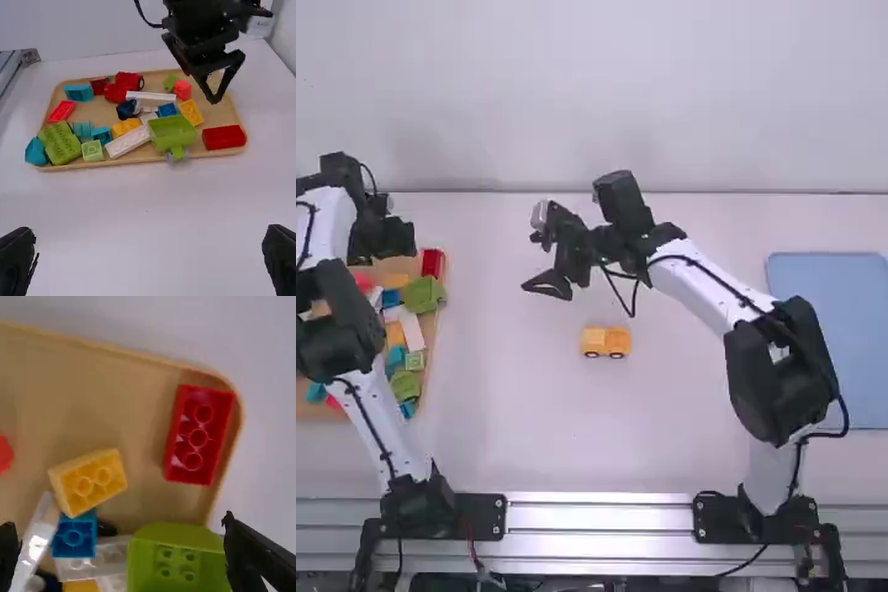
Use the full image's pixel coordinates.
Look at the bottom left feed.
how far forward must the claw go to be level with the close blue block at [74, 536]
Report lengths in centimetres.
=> 5.7 centimetres
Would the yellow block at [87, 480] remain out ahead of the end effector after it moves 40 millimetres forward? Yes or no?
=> yes
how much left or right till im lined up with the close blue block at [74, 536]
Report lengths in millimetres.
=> 34 millimetres to the left
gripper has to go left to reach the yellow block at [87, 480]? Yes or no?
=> yes
